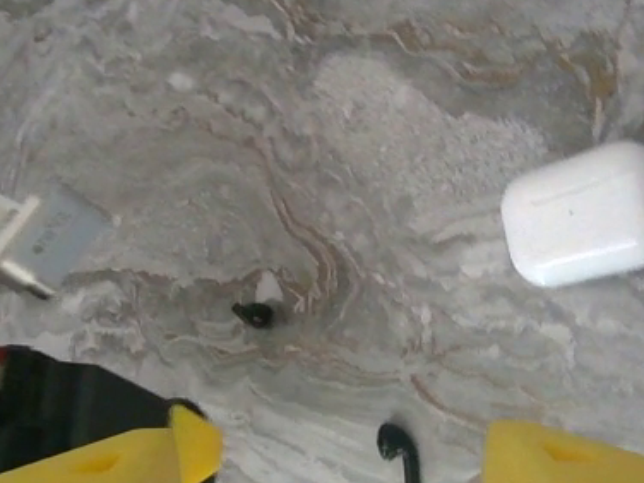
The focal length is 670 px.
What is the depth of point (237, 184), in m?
0.40
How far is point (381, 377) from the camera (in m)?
0.30
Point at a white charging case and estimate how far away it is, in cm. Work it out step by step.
Position in the image: (586, 216)
Opposite edges: (574, 158), (603, 276)
Span in pixels = √((603 − 574)² + (276 − 158)²) = 122 px
True span ≈ 4.3 cm
Distance from the camera = focal length × true span ÷ span in pixels = 670 × 4.3 ÷ 122 = 23.6 cm
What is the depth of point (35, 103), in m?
0.65
